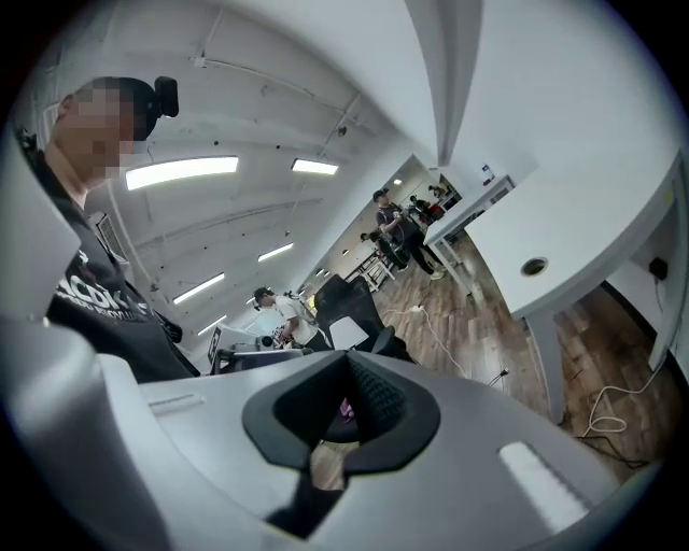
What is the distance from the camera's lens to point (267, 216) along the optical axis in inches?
148.34

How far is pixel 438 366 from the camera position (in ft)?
3.493

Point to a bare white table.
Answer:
[587,215]

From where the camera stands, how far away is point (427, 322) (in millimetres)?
1686

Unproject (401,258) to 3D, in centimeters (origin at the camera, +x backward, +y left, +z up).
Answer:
(-441.6, -149.2, 32.2)

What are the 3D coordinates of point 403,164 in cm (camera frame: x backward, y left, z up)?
(-335.1, -131.6, 252.6)

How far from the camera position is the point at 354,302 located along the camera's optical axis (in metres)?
1.081

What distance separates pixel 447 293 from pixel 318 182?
384.1cm

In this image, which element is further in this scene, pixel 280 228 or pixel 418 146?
pixel 280 228

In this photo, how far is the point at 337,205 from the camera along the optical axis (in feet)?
14.737

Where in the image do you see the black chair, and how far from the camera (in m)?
(350, 307), 1.094 m

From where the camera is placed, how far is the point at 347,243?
498.4 cm

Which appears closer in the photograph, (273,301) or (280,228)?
(273,301)

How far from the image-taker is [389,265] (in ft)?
15.597

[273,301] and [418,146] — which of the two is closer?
[273,301]

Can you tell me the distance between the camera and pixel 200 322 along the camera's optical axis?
420.4 centimetres

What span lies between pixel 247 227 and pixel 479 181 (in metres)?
4.586

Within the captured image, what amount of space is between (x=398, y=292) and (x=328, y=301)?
8.199 ft

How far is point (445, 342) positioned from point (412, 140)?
3.691 m
